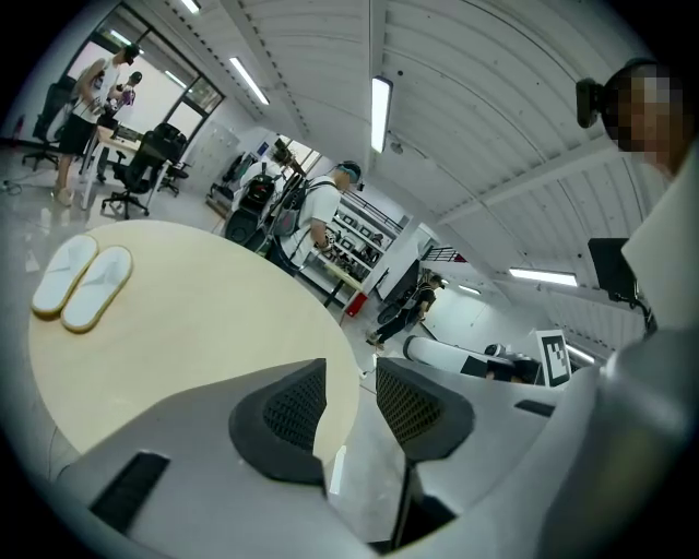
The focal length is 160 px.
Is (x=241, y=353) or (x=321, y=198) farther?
(x=321, y=198)

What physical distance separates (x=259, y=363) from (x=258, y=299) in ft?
0.895

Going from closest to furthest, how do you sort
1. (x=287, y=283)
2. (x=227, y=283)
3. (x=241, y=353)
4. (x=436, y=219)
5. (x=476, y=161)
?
(x=241, y=353) < (x=227, y=283) < (x=287, y=283) < (x=476, y=161) < (x=436, y=219)

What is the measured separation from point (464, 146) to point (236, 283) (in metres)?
2.659

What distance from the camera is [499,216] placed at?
2033 millimetres

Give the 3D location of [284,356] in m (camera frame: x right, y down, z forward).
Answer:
(-0.193, 0.222, 0.435)

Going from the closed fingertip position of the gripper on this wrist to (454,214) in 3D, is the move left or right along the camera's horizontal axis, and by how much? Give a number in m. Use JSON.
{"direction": "right", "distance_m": 1.983}

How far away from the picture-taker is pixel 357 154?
3294mm

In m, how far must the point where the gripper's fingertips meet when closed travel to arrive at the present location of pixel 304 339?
0.504

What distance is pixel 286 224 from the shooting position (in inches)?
43.98

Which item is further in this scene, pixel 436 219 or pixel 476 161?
pixel 436 219

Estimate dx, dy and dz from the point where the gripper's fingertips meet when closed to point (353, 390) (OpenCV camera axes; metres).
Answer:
(-0.001, 0.295, 0.355)

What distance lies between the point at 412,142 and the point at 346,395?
9.981 feet

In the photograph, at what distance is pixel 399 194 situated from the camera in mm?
3605

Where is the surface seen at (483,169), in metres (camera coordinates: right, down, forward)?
(1.724, -1.446, 1.571)

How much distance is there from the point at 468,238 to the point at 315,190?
151.83 inches

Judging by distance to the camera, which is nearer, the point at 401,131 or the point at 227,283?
the point at 227,283

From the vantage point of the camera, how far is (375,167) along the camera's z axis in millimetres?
3415

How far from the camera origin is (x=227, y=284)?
0.516 metres

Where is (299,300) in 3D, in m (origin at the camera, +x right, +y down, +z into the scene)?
(-0.247, 0.100, 0.772)

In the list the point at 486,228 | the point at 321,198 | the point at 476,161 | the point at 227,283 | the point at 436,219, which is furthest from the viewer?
the point at 436,219

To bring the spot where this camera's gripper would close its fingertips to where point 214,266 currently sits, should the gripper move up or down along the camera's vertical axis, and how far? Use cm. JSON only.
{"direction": "up", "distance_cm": 10.5}

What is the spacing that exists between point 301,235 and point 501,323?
579.0cm

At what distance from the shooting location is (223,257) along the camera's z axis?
622mm

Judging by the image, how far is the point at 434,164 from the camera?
179.7cm

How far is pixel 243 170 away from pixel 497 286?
8.365 meters

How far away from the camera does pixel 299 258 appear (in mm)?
1291
